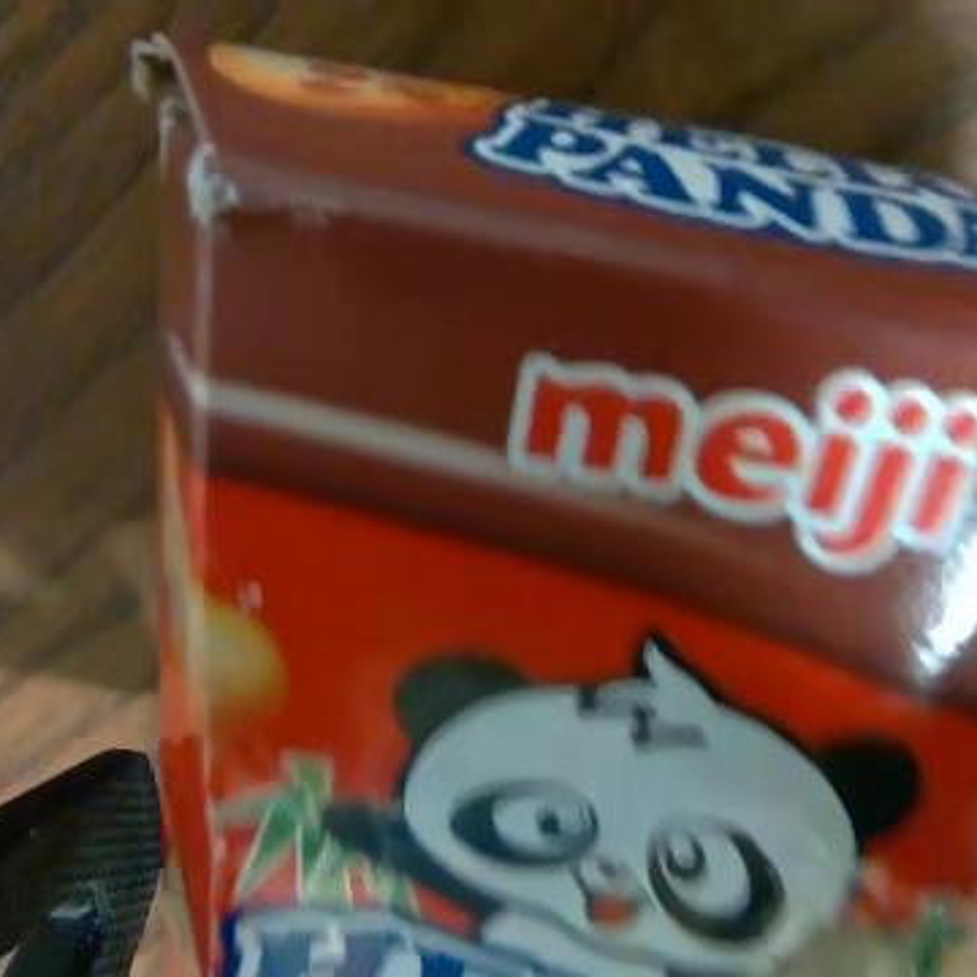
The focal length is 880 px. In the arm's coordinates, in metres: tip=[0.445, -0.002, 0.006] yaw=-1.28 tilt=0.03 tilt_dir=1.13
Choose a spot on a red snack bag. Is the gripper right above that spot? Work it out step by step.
Red snack bag: at (717, 446)
Spot straight below the gripper: (553, 711)
Offset right in the picture ≈ 0.009 m
Offset up in the picture ≈ 0.055 m
Picture right, in the arm's axes = (cos(yaw), sin(yaw)) = (cos(-1.28), sin(-1.28)) = (0.287, -0.958)
Picture up, in the arm's axes = (-sin(yaw), cos(yaw)) = (0.958, 0.287)
Move = offset right × picture right + offset up × picture up = 0.009 × (0.287, -0.958) + 0.055 × (0.958, 0.287) = (0.055, 0.007) m
Target = tip + move = (0.445, -0.002) + (0.055, 0.007) = (0.500, 0.005) m
Distance to move = √(0.055² + 0.007²) = 0.055 m
Lined up (within 0.02 m)? 0.055 ≥ 0.02, so no
